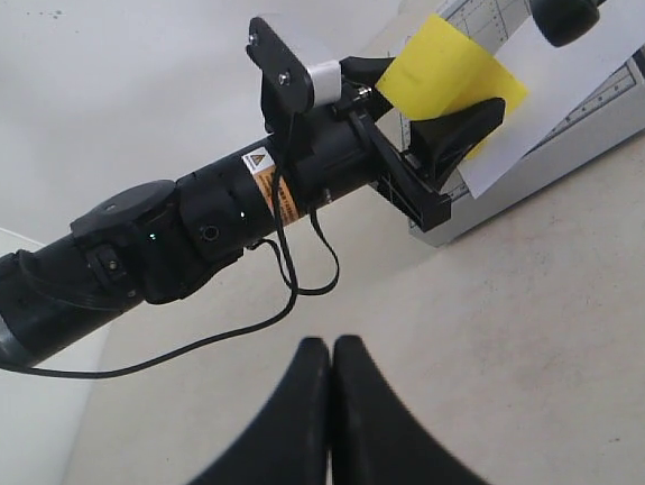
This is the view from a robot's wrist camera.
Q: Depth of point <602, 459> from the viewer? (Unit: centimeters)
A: Around 27.6 cm.
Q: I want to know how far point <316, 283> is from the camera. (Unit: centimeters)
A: Looks like 56.4 cm.
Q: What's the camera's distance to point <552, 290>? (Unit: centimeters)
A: Its depth is about 33.8 cm.
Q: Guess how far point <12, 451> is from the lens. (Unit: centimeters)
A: It's roughly 89.0 cm from the lens.
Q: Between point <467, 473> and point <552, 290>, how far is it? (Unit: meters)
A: 0.294 m or so.
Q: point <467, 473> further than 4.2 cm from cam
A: yes
